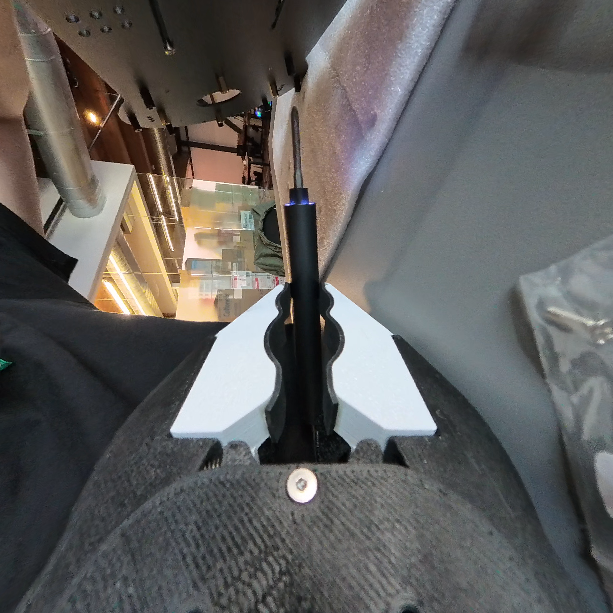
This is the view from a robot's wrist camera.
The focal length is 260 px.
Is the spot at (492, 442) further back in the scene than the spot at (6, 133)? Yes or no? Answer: no
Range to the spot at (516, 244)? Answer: 0.060 m
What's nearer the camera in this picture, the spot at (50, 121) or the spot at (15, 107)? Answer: the spot at (15, 107)
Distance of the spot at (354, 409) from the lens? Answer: 0.068 m
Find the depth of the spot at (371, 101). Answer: 0.116 m
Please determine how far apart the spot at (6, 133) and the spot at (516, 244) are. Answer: 0.518 m
